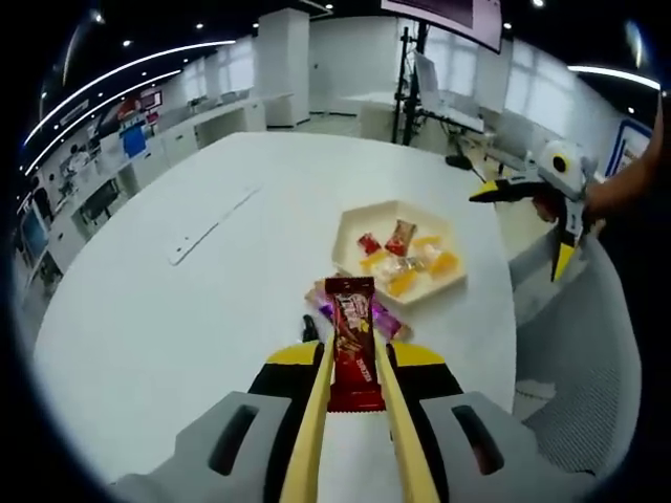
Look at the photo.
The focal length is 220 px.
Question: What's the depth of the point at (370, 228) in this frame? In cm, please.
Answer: 39.2 cm

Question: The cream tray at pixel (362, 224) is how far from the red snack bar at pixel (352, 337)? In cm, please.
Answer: 28.5 cm

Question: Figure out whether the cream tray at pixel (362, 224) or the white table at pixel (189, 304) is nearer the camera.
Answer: the white table

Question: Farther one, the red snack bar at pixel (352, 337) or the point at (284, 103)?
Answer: the point at (284, 103)

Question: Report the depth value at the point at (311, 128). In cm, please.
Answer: 350.3 cm

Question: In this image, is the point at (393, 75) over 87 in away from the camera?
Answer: yes

